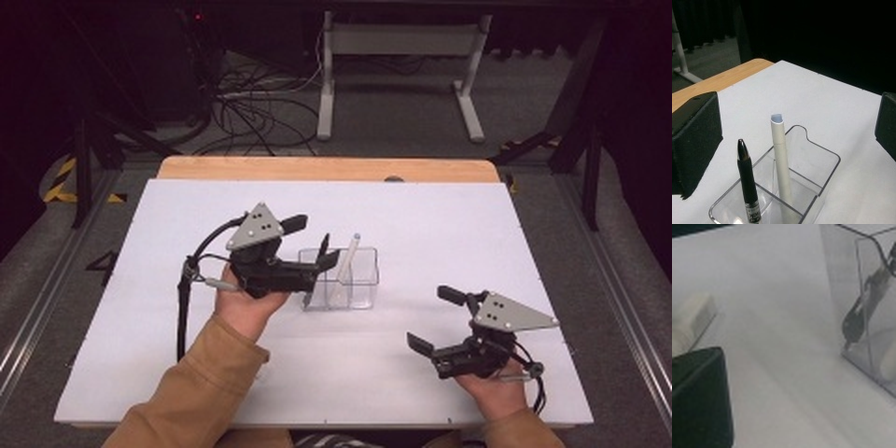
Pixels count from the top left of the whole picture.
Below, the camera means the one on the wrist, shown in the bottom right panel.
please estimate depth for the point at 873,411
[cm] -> 25.3 cm
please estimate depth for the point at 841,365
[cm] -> 29.9 cm
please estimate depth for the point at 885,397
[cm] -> 26.2 cm
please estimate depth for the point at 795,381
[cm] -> 29.4 cm
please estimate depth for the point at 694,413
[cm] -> 8.1 cm
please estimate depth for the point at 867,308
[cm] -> 24.2 cm
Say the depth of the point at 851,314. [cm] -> 26.5 cm
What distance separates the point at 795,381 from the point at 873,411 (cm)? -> 6.2 cm
